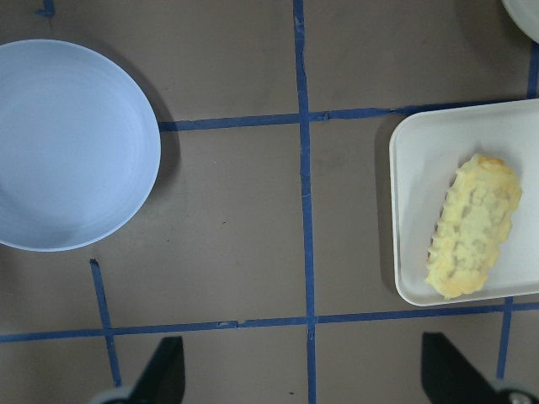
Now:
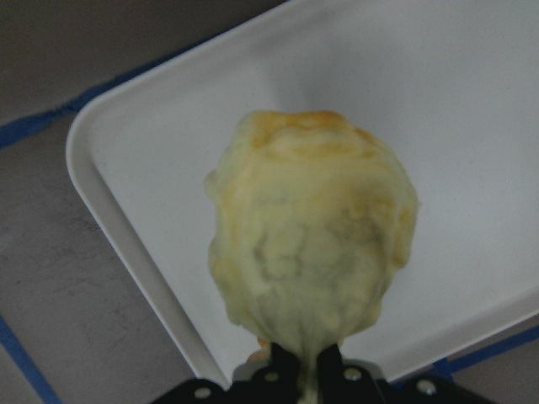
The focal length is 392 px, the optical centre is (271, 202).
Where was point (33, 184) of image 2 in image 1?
[362, 139]
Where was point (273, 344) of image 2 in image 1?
on the gripper
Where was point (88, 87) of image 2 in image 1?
[410, 105]
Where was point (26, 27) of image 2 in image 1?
[398, 70]
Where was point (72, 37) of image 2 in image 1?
[415, 81]
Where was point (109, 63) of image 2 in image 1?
[424, 98]
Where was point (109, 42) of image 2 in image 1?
[429, 89]
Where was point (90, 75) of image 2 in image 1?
[414, 100]
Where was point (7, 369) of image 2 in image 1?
[298, 225]
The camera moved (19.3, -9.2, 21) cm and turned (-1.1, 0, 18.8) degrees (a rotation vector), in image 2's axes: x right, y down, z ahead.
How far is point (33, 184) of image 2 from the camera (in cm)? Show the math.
Match in image 1: (362, 139)
Lens distortion: small
Without the rotation = (362, 139) rotated by (1.1, 0, -18.8) degrees = (336, 105)
Parallax in x = 336 - 33 = 303 px
Pixels from centre = 336 - 271 = 65 px
Depth = (focal length · move right - pixels from centre · move ahead) / parallax = (392 · 19.3 - 65 · 21) / 303 = (7565.6 - 1365) / 303 = 6200.6 / 303 = 20.5 cm
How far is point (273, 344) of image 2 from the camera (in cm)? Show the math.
Match in image 1: it moves with the camera, so can't triangulate
Depth ≈ 13.4 cm
